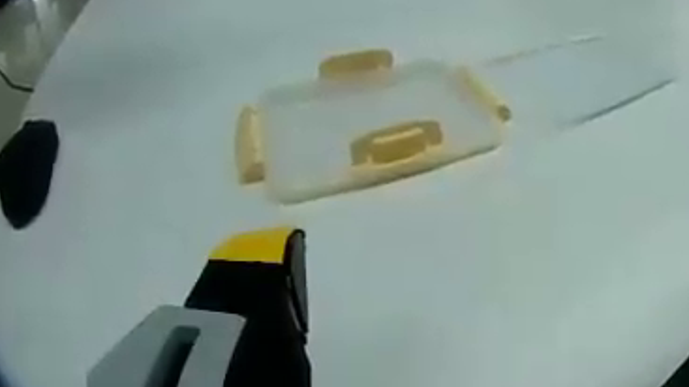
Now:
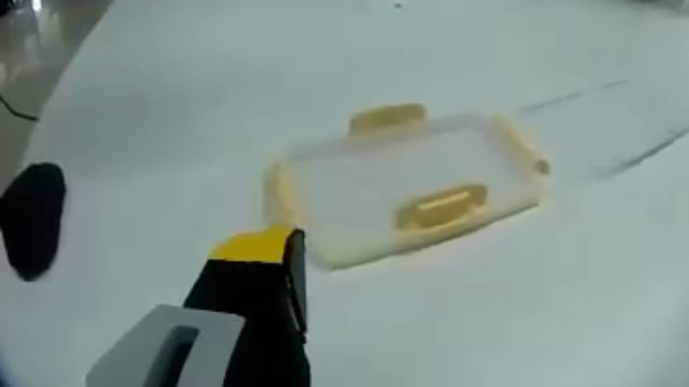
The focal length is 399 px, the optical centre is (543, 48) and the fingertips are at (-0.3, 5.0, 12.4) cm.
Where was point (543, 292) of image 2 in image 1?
[494, 231]
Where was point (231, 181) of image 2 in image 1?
[208, 125]
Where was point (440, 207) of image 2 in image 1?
[392, 142]
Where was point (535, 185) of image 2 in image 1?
[497, 130]
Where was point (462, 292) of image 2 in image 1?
[412, 226]
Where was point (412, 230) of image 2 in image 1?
[366, 165]
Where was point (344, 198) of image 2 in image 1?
[309, 138]
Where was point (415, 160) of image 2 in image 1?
[380, 104]
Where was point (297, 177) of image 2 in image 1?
[267, 119]
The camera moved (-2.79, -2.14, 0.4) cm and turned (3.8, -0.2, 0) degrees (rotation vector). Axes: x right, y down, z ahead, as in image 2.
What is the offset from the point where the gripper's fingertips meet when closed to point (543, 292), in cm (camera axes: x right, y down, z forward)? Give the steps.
Match in image 1: (494, 231)
Lens distortion: too large to triangulate
Depth ~ 19.8 cm
Right of the camera ~ 0.0 cm
Down from the camera ~ 14.0 cm
From the fingertips = (right, down, depth) - fingertips = (0.0, 14.0, 19.8) - (-0.3, 5.0, 12.4) = (0.3, 9.0, 7.4) cm
If I closed now, would that point be between the fingertips? no
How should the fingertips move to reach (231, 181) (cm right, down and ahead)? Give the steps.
Match in image 1: (208, 125)
Lens distortion: too large to triangulate
Depth ~ 20.4 cm
Right of the camera ~ -21.9 cm
Down from the camera ~ 9.3 cm
From the fingertips = (right, down, depth) - fingertips = (-21.9, 9.3, 20.4) - (-0.3, 5.0, 12.4) = (-21.6, 4.3, 8.0) cm
If I closed now, would that point be between the fingertips? no
